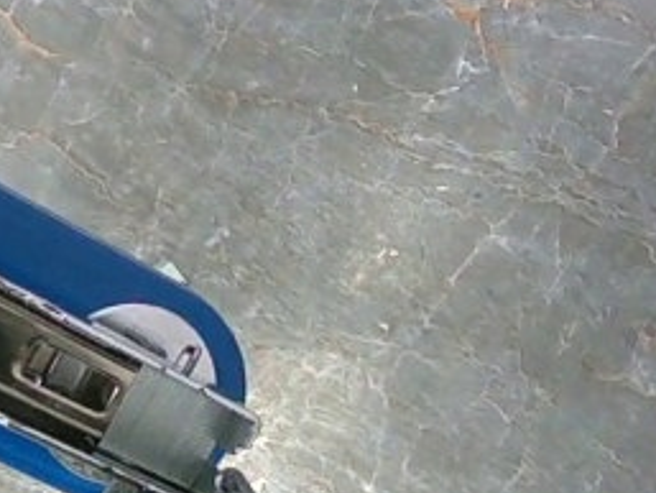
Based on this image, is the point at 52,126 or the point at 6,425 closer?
the point at 6,425

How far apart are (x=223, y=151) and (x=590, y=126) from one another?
13.1 cm

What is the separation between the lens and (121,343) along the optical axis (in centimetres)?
13.1

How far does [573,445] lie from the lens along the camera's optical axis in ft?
1.095

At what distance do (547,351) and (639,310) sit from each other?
0.031m

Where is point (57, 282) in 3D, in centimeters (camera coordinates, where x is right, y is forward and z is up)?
(-3.7, 13.6, -0.5)

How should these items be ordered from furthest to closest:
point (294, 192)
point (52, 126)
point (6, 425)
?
point (52, 126)
point (294, 192)
point (6, 425)

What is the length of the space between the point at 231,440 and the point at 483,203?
0.229 meters

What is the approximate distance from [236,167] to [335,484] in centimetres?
12.5

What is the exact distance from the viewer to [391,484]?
0.346m

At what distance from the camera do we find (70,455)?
130mm

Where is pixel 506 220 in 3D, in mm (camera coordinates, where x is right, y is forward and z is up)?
(59, 354, 8)

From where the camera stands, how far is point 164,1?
16.05 inches

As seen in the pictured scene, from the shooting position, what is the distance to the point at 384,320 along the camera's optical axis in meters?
0.358

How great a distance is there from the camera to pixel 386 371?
0.355m

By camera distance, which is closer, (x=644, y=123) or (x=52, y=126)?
(x=644, y=123)

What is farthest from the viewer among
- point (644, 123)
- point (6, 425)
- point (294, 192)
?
point (294, 192)

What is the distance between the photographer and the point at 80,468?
133mm

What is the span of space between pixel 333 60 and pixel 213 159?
0.057m

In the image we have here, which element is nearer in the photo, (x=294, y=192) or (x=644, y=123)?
(x=644, y=123)

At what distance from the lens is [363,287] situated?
36.3 centimetres

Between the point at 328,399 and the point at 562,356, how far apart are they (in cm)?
8.1

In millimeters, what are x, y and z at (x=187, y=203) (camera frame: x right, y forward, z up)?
(-55, 388, 16)
